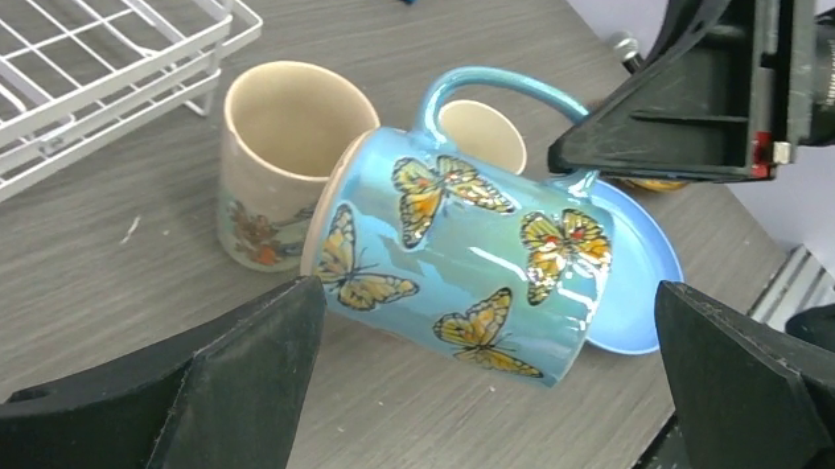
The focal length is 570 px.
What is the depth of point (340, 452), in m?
0.387
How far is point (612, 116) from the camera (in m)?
0.245
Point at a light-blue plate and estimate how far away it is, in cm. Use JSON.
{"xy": [646, 262], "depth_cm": 62.8}
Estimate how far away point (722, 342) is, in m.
0.103
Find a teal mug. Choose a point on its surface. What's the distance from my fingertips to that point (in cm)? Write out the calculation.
Where the fingertips would meet: at (484, 287), depth ≈ 14.9 cm
Teal mug: at (460, 251), depth ≈ 21.3 cm
Forward = object depth - fingertip depth = 21.3 - 14.9 = 6.4 cm
Right of the fingertips ≈ -1.0 cm
Down from the fingertips ≈ -0.5 cm
Straight-line distance = sqrt(forward^2 + right^2 + down^2) = sqrt(6.4^2 + (-1.0)^2 + (-0.5)^2) = 6.5 cm
